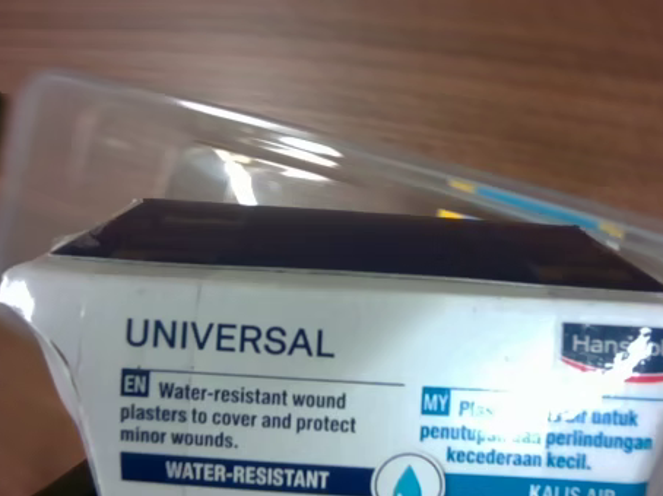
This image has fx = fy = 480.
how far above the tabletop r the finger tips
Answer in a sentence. To bring its tips level with the tabletop, the hand must descend 18.1 centimeters.
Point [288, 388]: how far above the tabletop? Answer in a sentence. Measured up from the tabletop, point [288, 388] is at 22.1 centimeters.
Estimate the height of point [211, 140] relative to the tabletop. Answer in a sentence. Relative to the tabletop, the height of point [211, 140] is 0.0 centimeters.
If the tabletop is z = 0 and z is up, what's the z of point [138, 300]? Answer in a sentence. Relative to the tabletop, the height of point [138, 300] is 22.7 centimeters.
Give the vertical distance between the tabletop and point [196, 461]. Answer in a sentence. Relative to the tabletop, the height of point [196, 461] is 22.2 centimeters.
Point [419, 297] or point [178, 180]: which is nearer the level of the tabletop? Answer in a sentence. The one that's lower is point [178, 180].
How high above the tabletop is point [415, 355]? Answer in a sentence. Measured up from the tabletop, point [415, 355] is at 21.7 centimeters.
